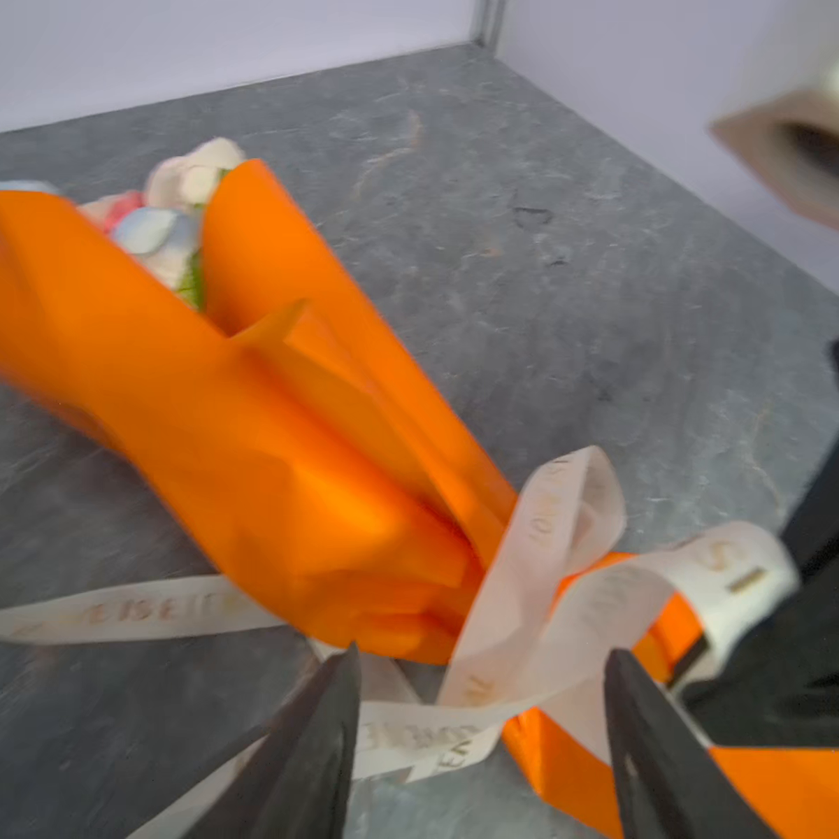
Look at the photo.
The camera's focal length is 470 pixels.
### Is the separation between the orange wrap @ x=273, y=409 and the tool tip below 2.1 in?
Nope

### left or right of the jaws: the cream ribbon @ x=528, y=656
Right

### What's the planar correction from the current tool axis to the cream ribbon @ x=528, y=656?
Right: 2.2 cm, down: 5.8 cm

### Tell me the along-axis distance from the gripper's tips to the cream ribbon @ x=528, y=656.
5.0 cm

